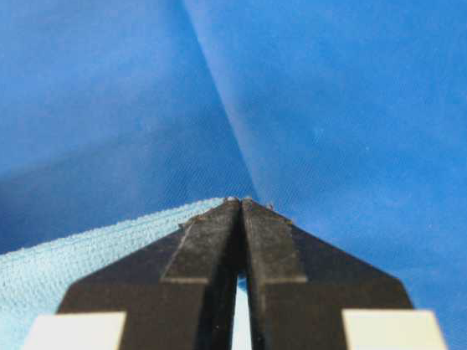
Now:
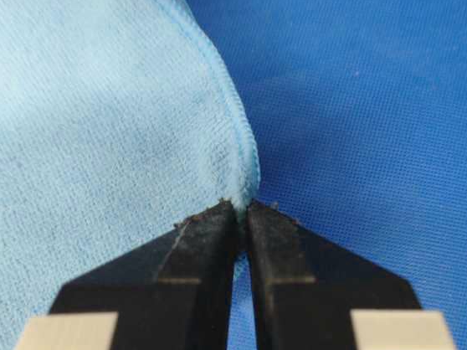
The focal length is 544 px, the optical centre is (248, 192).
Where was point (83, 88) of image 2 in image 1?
hidden
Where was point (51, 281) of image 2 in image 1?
out of view
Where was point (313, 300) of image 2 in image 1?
on the gripper
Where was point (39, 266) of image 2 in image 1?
out of view
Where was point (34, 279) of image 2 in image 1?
out of view
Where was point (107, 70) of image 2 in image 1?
hidden
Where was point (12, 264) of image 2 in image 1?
out of view
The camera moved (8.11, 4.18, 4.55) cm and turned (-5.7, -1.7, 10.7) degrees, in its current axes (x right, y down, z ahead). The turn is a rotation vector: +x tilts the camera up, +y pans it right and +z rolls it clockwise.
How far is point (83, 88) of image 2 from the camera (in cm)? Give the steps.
Match in image 1: hidden, so can't triangulate
Depth ≈ 19.2 cm
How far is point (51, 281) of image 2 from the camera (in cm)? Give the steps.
Match in image 1: out of view, so can't triangulate
Depth ≈ 18.4 cm
